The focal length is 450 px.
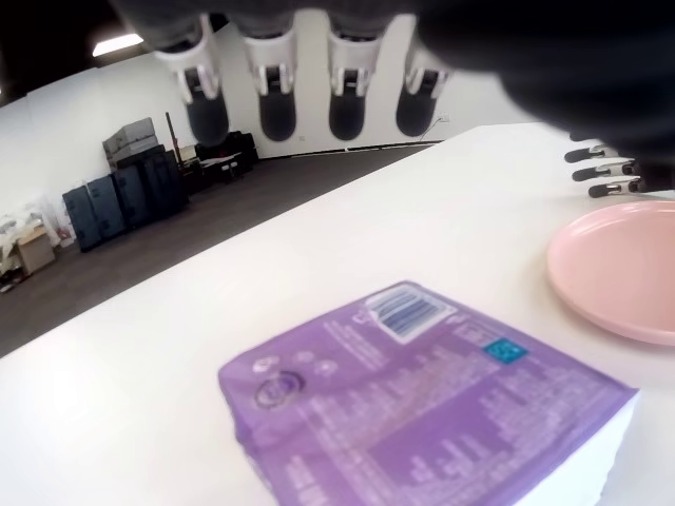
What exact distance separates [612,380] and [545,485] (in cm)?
3.7

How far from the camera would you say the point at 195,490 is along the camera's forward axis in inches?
7.07

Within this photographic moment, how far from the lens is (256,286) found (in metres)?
0.421

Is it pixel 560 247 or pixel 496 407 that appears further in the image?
pixel 560 247

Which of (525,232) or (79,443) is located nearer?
(79,443)

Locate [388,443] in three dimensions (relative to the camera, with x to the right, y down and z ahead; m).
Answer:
(0.013, 0.046, 0.100)

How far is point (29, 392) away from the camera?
0.311 metres

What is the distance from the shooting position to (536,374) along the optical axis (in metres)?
0.106

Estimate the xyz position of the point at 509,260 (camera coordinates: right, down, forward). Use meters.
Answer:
(0.136, 0.005, 0.326)

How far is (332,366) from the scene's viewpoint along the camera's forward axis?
0.140 metres

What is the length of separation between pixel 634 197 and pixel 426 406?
389mm

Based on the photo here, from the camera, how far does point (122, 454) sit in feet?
0.703

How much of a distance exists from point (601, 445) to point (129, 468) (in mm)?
229

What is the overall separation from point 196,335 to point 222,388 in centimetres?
21.3

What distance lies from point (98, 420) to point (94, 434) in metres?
0.018

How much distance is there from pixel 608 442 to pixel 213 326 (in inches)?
12.71

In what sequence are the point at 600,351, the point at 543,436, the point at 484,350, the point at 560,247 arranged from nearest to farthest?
the point at 543,436 → the point at 484,350 → the point at 600,351 → the point at 560,247

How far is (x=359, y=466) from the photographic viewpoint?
96mm

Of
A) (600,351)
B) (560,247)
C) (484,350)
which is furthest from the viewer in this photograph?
(560,247)

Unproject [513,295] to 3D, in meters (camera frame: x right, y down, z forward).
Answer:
(0.118, 0.028, 0.277)

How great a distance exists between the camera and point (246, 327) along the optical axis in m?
0.343

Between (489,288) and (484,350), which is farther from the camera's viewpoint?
(489,288)

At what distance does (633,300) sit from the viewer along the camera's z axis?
206 millimetres
